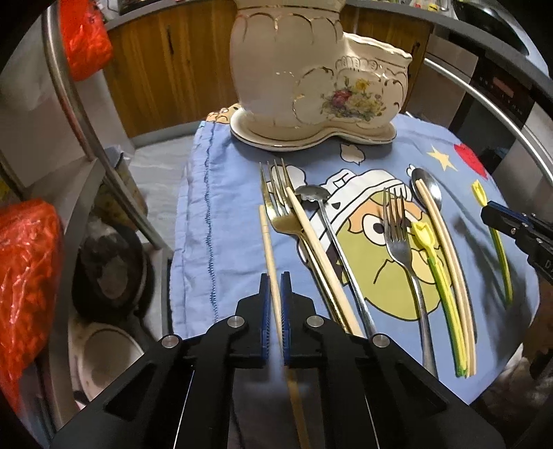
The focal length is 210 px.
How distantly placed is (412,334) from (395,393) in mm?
99

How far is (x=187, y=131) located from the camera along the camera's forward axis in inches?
39.95

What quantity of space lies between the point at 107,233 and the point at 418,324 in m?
0.695

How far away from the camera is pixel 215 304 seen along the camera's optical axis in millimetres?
118

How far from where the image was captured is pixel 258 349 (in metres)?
0.062

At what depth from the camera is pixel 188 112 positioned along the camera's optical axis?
0.909 metres

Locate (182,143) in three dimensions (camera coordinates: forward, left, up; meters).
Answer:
(1.009, 0.512, 0.463)

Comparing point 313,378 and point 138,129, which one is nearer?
point 313,378

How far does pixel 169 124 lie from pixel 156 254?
0.771 meters

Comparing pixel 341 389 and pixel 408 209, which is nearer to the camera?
pixel 341 389

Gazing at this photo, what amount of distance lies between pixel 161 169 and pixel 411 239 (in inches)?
41.55

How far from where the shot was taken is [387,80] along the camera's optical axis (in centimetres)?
13.0

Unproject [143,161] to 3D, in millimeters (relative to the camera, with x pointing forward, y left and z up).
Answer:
(941, 714, 358)

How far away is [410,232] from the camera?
15.5 centimetres

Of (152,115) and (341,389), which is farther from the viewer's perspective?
(152,115)

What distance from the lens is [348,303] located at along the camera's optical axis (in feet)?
0.380

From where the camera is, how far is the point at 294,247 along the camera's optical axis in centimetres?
14.4
